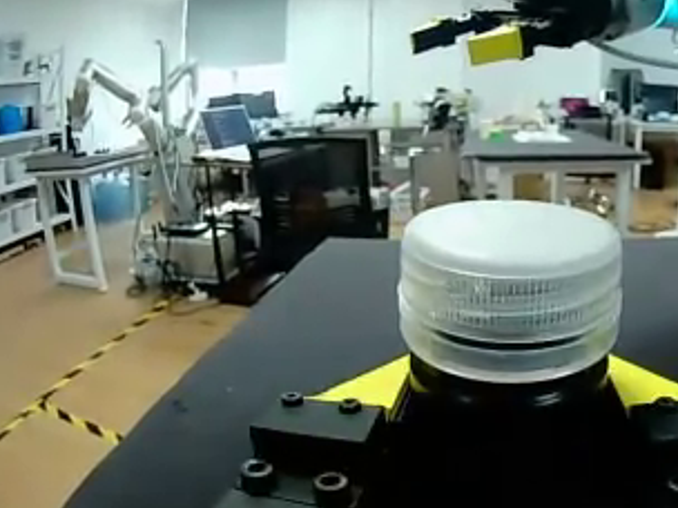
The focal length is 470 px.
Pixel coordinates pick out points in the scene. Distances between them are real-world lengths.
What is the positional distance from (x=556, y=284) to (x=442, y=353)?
2.5 centimetres

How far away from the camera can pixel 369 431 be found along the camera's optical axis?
0.265 ft

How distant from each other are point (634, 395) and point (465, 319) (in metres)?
0.04

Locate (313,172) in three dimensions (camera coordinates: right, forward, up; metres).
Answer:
(-0.100, 1.744, 0.295)

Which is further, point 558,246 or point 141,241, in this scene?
point 141,241

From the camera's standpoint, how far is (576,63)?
3549 mm

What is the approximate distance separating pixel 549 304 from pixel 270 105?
4.61 meters

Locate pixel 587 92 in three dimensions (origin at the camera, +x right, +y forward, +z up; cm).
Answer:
(217.6, 360.4, 143.7)

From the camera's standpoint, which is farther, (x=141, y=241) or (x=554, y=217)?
(x=141, y=241)

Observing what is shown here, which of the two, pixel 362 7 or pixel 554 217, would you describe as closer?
pixel 554 217

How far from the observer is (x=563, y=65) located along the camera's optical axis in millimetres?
3588

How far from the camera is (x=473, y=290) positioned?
7.7 cm

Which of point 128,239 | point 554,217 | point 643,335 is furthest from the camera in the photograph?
point 128,239

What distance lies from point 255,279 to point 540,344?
235.3 cm

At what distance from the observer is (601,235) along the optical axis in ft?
0.25

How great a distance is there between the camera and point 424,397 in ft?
0.30

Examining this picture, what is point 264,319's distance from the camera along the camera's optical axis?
509 millimetres

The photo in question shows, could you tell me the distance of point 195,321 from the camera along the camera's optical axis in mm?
2163

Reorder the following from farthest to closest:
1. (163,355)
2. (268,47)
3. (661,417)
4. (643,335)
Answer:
(268,47) > (163,355) > (643,335) > (661,417)

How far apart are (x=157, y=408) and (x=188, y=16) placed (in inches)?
200.63

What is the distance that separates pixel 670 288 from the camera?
0.46 metres

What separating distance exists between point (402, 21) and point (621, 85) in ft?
6.98

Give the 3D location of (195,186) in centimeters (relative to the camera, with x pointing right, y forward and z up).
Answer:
(-77.8, 242.2, 32.2)
